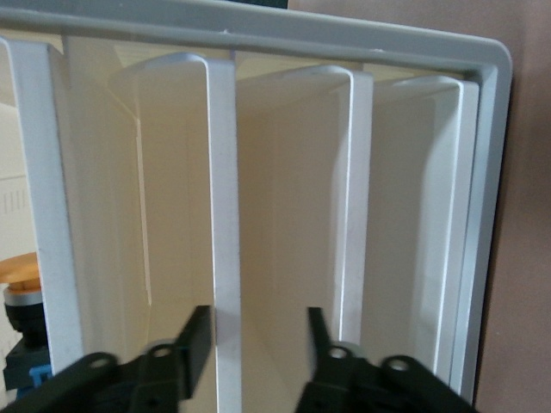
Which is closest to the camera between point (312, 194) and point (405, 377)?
point (405, 377)
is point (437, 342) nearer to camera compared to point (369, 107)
no
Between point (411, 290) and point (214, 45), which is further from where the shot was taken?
point (411, 290)
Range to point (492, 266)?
19.3 cm
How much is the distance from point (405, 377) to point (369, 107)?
11.6 cm
